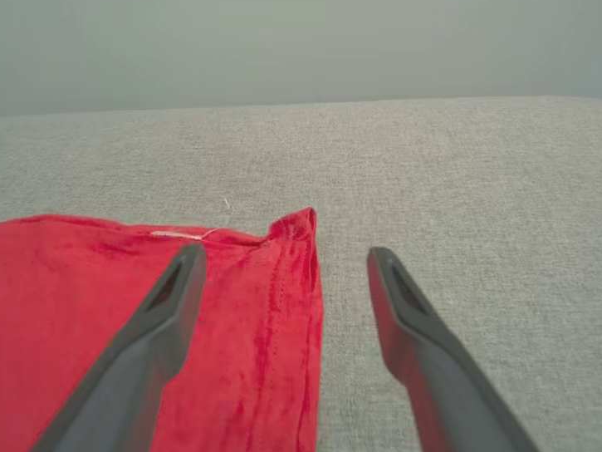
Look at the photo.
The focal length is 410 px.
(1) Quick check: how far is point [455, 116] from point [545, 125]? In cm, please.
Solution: Approx. 6.2 cm
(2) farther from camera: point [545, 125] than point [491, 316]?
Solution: Yes
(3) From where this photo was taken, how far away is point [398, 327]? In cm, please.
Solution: Approx. 8.5 cm
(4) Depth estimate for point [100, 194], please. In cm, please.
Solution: Approx. 25.0 cm
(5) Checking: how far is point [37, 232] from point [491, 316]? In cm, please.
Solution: Approx. 24.1 cm
